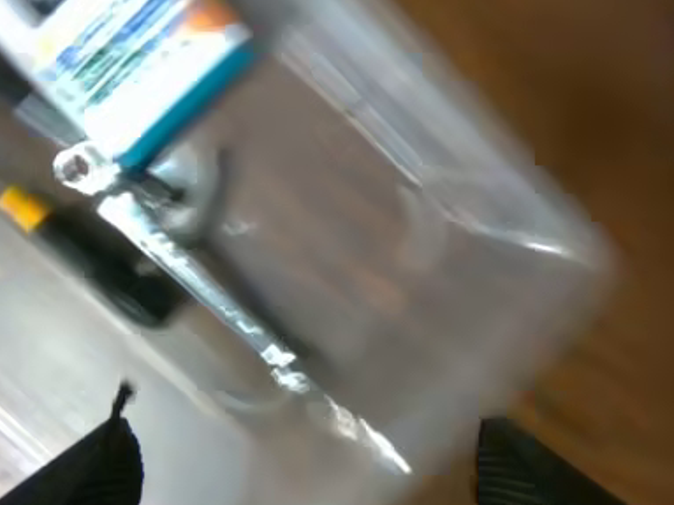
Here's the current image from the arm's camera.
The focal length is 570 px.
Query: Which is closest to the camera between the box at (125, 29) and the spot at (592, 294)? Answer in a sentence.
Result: Looking at the box at (125, 29) and the spot at (592, 294), the camera sits closer to the box at (125, 29).
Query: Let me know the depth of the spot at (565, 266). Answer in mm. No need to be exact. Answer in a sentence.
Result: The distance from the camera to the spot at (565, 266) is 296 millimetres.
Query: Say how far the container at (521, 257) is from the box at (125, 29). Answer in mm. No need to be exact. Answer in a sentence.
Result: The real-world distance between the container at (521, 257) and the box at (125, 29) is approximately 218 millimetres.
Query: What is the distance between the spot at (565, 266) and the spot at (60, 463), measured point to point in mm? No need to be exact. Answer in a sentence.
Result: Between the spot at (565, 266) and the spot at (60, 463), the distance is 271 millimetres.
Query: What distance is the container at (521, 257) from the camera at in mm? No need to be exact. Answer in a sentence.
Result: As far as I can tell, the container at (521, 257) is 295 millimetres from the camera.
